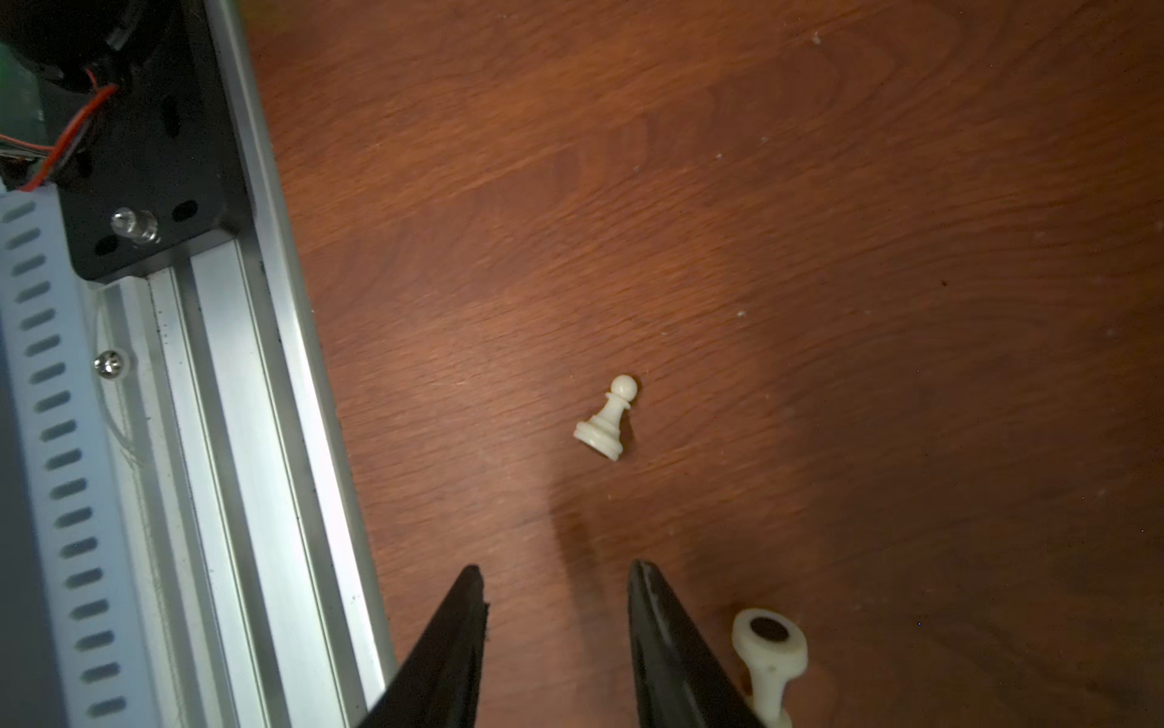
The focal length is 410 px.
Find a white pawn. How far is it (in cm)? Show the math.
Pixel: (596, 433)
Edge pixels: (593, 448), (634, 380)
Size in the image = √((634 − 593)² + (448 − 380)²) = 79 px
True size ≈ 2.4 cm
Distance = focal length × true size / size in the image = 410 × 2.4 / 79 = 12.5 cm
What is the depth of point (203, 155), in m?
0.147
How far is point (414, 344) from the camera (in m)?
0.147
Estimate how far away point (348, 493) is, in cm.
14.6
